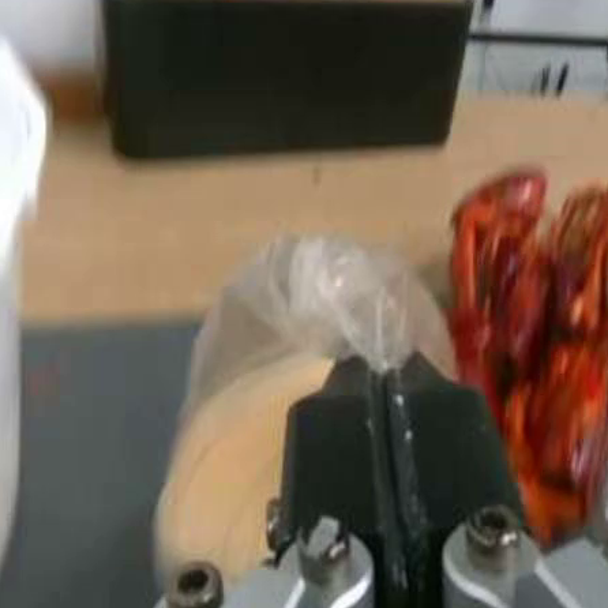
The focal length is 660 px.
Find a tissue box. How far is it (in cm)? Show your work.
Position in the image: (224, 64)
Edges: (104, 59), (462, 59)
Size in the image = 462 - 104 = 358 px
Real size ~ 21.9 cm
Distance from the camera = focal length * real size / size in the image = 660 * 21.9 / 358 = 40.4 cm
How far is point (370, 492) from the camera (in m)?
0.11
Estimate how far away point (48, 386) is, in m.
0.25
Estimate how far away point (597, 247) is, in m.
0.28
